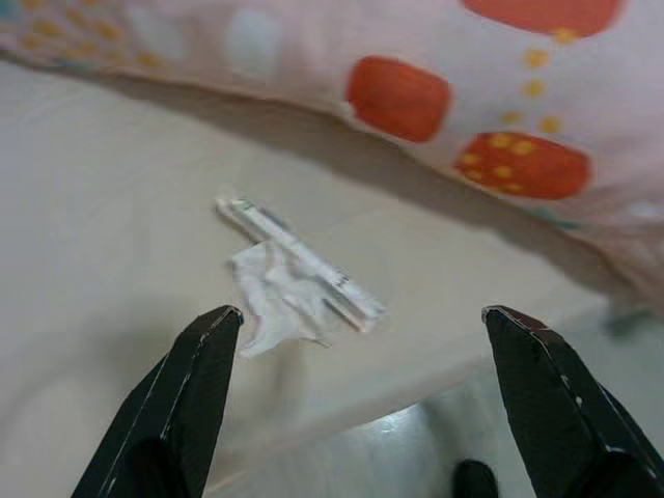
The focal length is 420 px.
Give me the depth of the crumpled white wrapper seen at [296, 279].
approximately 0.322 m
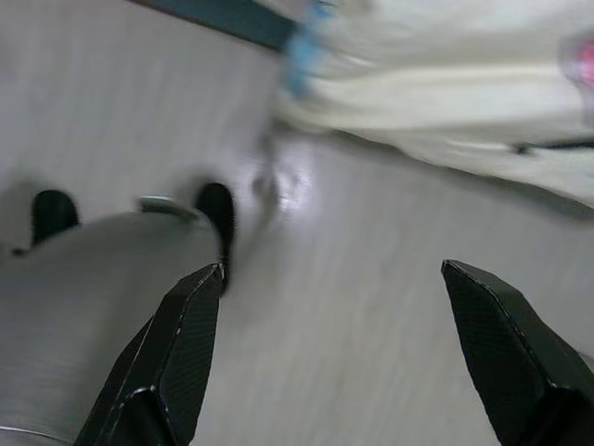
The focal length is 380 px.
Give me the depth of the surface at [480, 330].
approximately 0.091 m
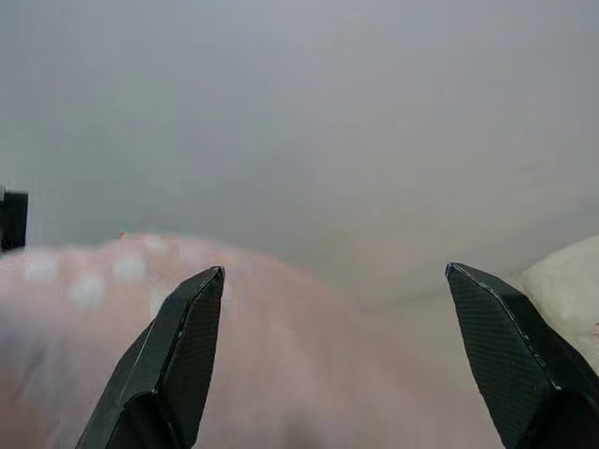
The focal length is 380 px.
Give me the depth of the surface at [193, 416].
approximately 0.083 m
